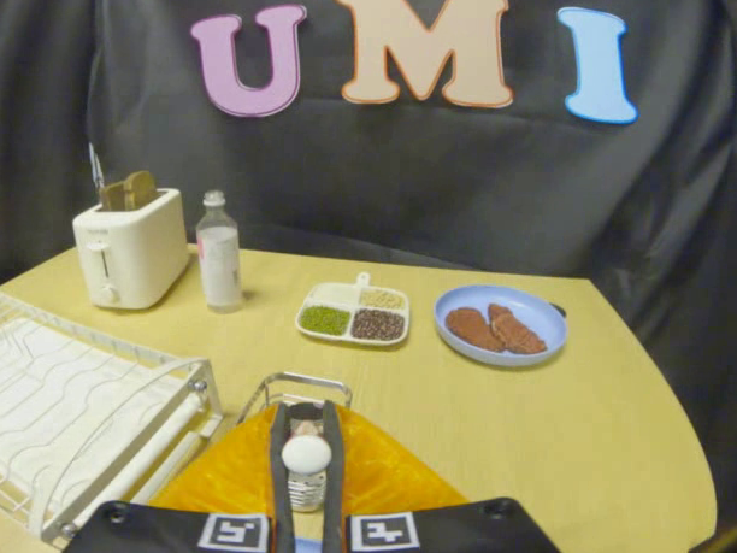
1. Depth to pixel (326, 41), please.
I'd estimate 659 millimetres.
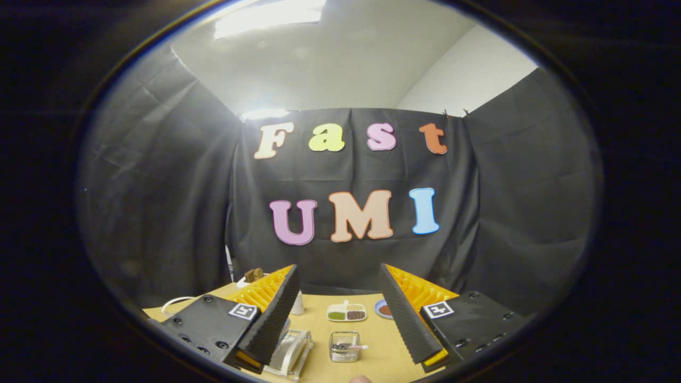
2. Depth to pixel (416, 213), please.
I'd estimate 912 millimetres.
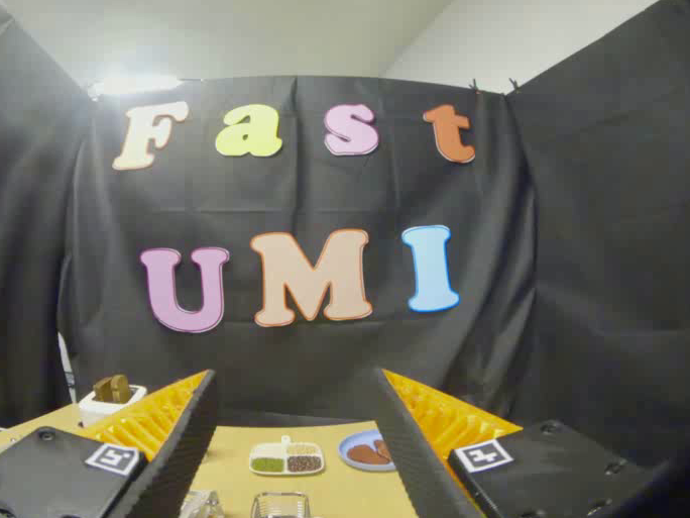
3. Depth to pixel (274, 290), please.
I'd estimate 930 millimetres.
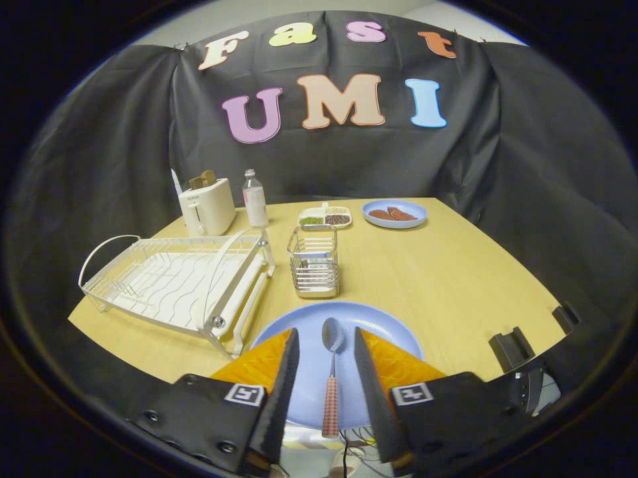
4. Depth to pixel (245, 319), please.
I'd estimate 305 millimetres.
